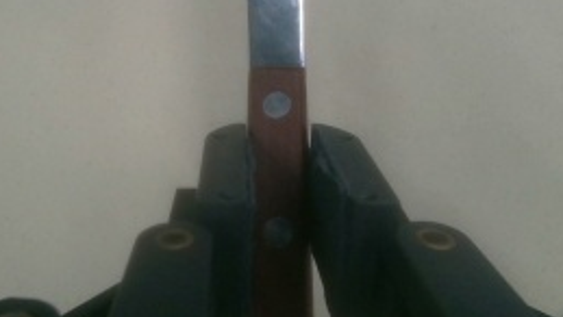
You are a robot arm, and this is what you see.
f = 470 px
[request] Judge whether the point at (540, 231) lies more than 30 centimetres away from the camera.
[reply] no
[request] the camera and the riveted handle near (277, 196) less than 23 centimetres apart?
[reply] yes
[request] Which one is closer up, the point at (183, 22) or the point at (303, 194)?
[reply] point at (303, 194)
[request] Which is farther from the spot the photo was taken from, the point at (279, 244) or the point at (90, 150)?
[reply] point at (90, 150)
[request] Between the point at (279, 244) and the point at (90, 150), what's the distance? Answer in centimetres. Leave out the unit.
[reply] 8.5
